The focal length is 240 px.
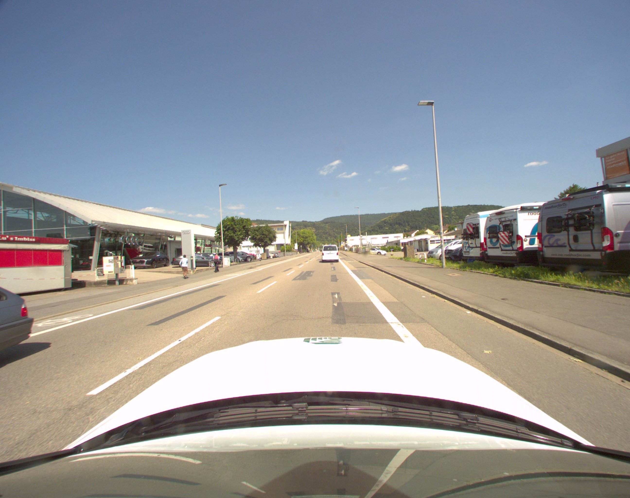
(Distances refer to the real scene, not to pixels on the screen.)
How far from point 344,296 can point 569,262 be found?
6801 mm

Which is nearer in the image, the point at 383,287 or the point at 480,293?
the point at 480,293

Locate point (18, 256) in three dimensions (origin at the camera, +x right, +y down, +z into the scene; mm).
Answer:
(-13909, 413, 10884)

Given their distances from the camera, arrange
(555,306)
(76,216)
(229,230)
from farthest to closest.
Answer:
(229,230) → (76,216) → (555,306)

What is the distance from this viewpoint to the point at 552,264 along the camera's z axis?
24.7 feet

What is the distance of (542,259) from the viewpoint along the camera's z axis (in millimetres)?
7917

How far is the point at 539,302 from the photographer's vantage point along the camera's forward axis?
5.25 m

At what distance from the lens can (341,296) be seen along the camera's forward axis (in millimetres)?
7489

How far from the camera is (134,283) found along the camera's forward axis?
14304 mm

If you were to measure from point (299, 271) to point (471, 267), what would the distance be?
33.7ft

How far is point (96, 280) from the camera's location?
47.8ft

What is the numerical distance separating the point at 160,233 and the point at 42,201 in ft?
32.0

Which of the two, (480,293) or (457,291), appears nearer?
(480,293)

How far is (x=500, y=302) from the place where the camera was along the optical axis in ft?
18.1

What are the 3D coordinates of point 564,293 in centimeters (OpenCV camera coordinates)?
(592, 110, 569)

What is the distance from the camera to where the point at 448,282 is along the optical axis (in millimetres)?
8723

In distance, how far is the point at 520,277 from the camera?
782 cm

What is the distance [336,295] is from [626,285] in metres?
6.78

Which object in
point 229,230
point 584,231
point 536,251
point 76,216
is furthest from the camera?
point 229,230

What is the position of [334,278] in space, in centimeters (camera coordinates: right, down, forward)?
(76, 154, 1204)

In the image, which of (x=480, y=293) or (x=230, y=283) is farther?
(x=230, y=283)

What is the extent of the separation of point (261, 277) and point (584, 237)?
44.5 feet

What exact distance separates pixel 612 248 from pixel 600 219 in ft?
2.53
